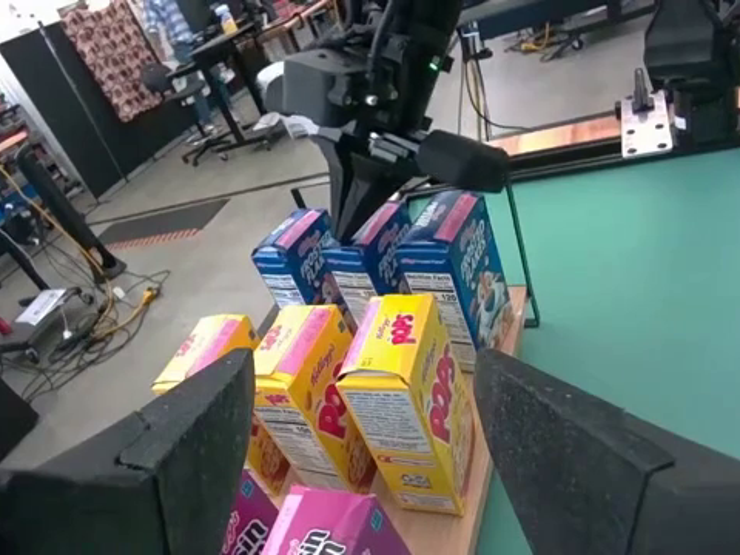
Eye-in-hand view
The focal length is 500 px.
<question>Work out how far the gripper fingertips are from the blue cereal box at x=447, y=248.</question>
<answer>230 mm.</answer>
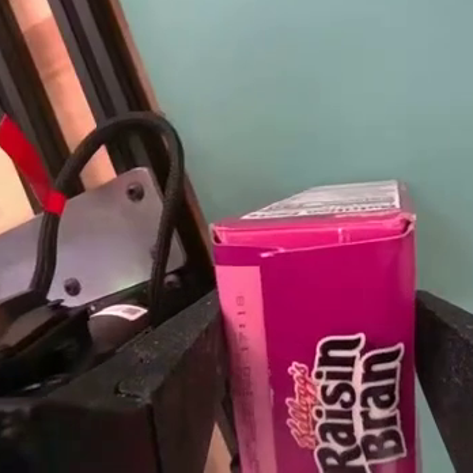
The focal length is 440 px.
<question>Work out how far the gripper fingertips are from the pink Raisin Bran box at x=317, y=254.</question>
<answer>33 mm.</answer>
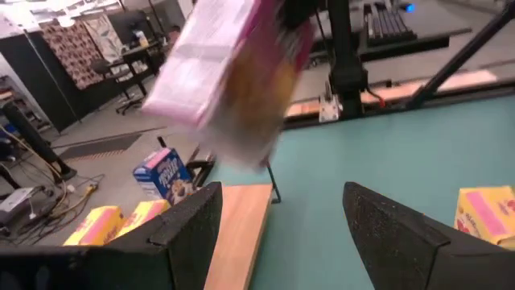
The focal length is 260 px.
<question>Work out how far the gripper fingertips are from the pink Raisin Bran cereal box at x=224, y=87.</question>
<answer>82 mm.</answer>
